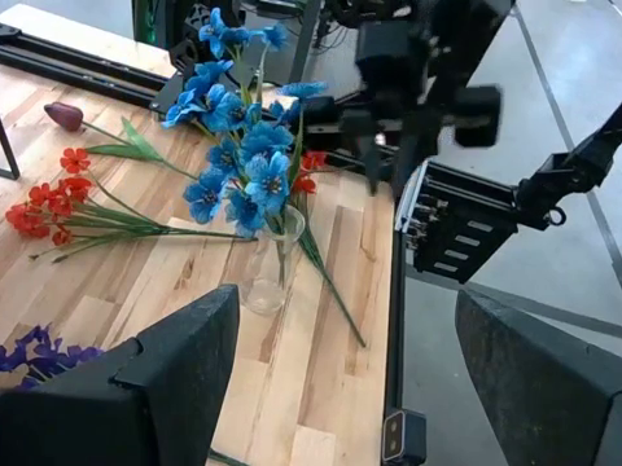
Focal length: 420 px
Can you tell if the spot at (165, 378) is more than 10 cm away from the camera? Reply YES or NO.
NO
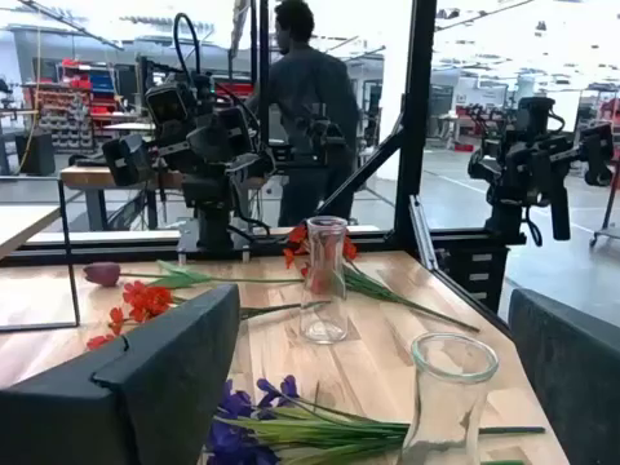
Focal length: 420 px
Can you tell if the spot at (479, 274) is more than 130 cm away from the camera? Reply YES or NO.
NO
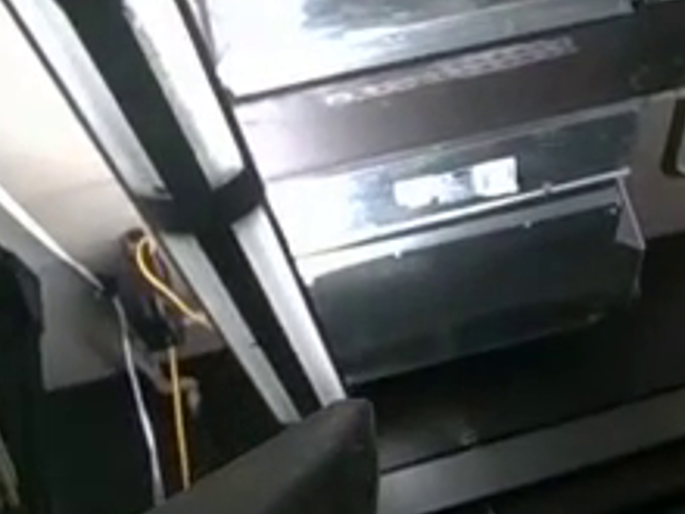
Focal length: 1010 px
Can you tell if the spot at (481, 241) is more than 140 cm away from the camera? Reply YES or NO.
YES
